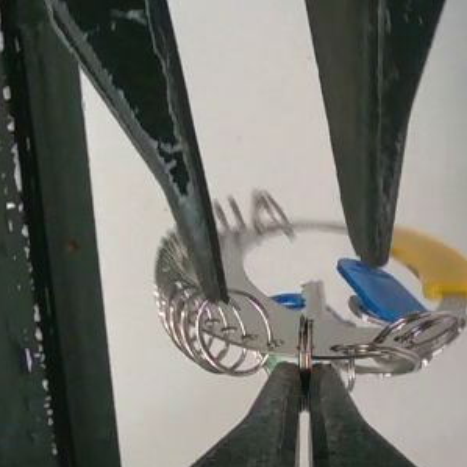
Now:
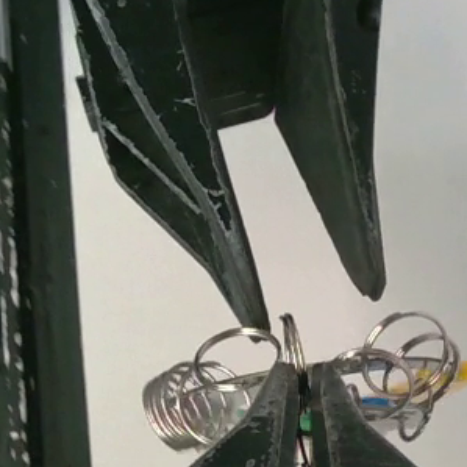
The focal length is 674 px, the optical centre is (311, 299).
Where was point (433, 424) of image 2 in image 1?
out of view
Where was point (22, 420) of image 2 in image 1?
[18, 190]
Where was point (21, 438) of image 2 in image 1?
[18, 209]
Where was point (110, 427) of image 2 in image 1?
[117, 204]
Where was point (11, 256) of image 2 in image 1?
out of view
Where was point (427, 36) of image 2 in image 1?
out of view
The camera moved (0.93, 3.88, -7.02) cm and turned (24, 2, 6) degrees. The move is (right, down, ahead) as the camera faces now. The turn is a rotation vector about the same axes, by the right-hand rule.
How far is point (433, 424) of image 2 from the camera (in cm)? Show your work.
Match in image 1: out of view, so can't triangulate
Estimated depth ≈ 50.4 cm
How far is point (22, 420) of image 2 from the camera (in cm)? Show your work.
Match in image 1: (18, 190)
Lens distortion: small
With the camera's turn undone = (18, 190) rotated by (-24, -2, -6) degrees = (-15, 512)
Shift in y = 512 − 420 = 92 px
Pixels from centre = 512 − 299 = 213 px
Depth = (focal length × move down − pixels from centre × move ahead) ÷ shift = (674 × 3.88 − 213 × (-7.02)) ÷ 92 = (2615.12 − (-1495.26)) ÷ 92 = 4110.38 ÷ 92 = 44.7 cm
